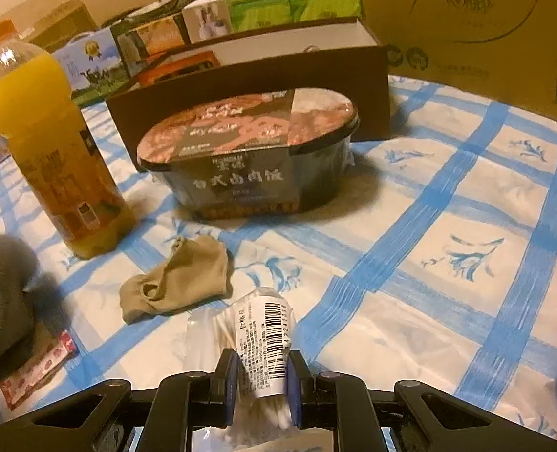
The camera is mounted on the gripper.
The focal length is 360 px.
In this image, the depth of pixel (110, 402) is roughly 71 mm.
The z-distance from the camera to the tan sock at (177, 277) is 280 mm.
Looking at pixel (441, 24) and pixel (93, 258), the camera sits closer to pixel (93, 258).
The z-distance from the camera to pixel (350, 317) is 244 mm.
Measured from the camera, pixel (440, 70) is 509 mm away.
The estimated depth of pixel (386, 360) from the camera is 213 mm.
